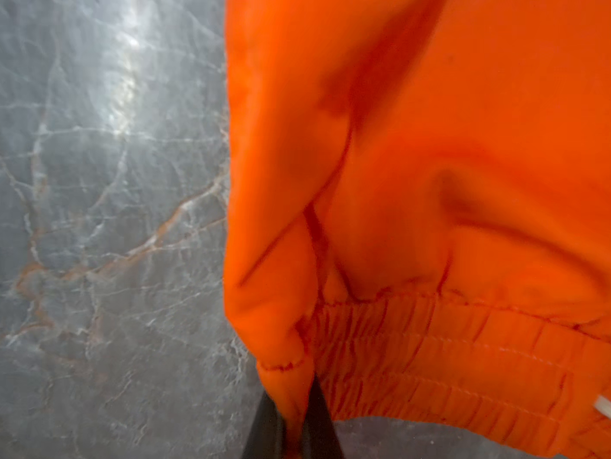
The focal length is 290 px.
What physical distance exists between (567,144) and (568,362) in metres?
0.068

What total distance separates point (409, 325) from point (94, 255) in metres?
0.111

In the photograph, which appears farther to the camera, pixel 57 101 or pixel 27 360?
pixel 27 360

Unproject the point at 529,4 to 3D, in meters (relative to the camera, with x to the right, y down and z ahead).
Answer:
(0.056, -0.053, 0.076)

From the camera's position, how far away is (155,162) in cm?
8.8

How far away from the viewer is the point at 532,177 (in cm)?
9.1

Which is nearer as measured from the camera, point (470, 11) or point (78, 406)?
point (470, 11)

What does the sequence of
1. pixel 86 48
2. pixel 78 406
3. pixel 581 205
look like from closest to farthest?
pixel 86 48, pixel 581 205, pixel 78 406

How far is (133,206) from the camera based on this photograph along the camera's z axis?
0.302 feet

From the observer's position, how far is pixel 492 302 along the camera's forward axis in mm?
103

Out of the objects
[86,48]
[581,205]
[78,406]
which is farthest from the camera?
[78,406]

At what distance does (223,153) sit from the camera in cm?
9.0

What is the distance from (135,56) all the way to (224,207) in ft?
0.156

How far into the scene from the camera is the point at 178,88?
82 mm

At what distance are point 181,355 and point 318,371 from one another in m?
0.056

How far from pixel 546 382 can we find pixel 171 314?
0.134 meters

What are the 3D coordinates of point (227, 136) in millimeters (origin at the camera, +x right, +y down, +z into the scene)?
(-25, -27, 89)

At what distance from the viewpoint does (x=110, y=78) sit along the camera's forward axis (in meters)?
0.078

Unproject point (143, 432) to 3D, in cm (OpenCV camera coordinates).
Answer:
(-7.4, 8.6, 12.9)

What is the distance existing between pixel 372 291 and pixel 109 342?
102 mm

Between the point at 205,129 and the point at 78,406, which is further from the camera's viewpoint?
the point at 78,406

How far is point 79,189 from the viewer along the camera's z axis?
8.8 centimetres

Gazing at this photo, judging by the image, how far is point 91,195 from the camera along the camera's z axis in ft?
0.292
